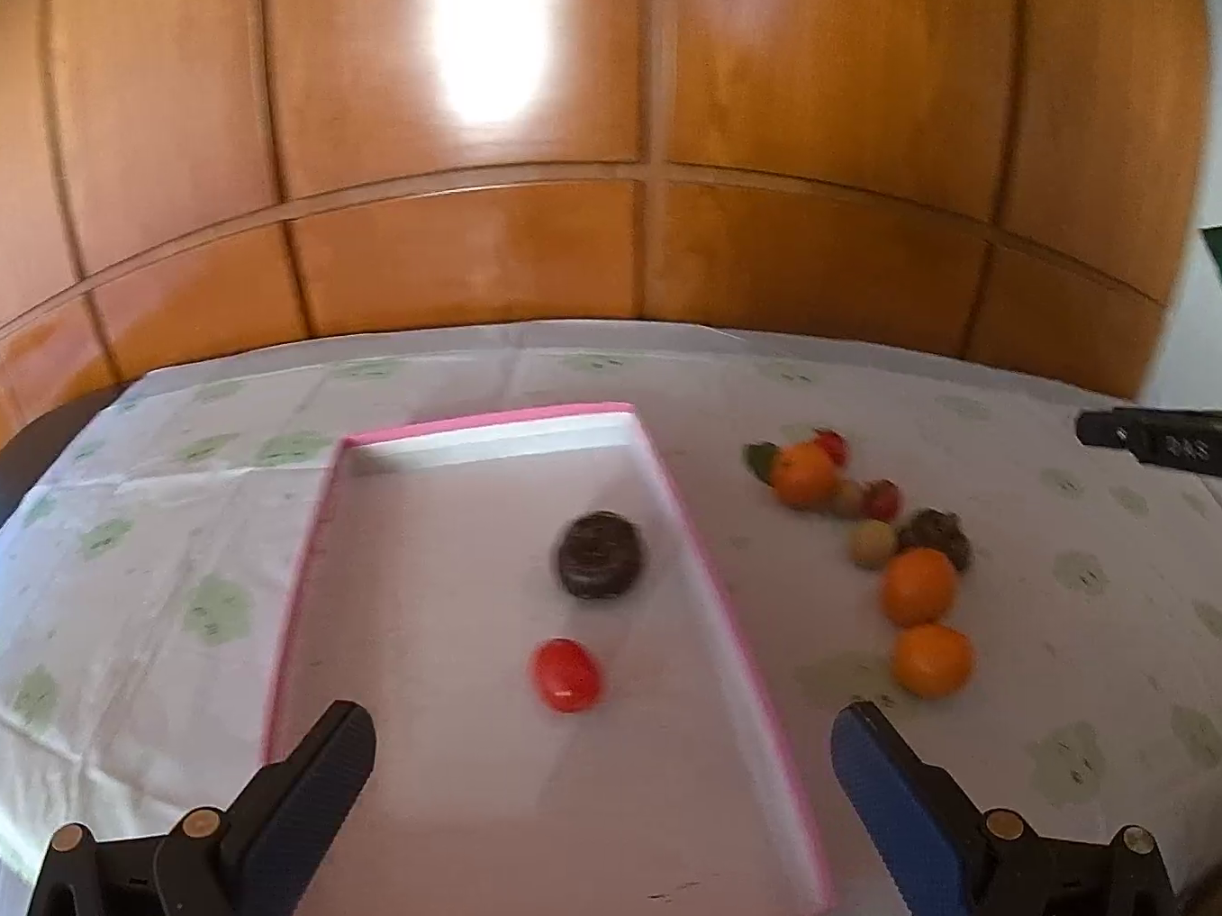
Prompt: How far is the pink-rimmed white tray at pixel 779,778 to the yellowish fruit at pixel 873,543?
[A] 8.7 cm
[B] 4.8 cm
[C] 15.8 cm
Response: C

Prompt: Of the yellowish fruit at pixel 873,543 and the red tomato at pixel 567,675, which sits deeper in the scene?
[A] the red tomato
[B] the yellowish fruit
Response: B

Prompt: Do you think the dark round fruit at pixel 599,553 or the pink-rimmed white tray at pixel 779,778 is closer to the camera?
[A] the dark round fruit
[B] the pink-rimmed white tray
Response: B

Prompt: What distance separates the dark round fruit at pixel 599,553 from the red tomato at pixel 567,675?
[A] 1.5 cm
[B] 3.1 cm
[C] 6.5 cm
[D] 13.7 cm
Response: C

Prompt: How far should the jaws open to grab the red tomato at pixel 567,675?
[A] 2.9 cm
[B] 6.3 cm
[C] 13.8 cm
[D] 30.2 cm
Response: A

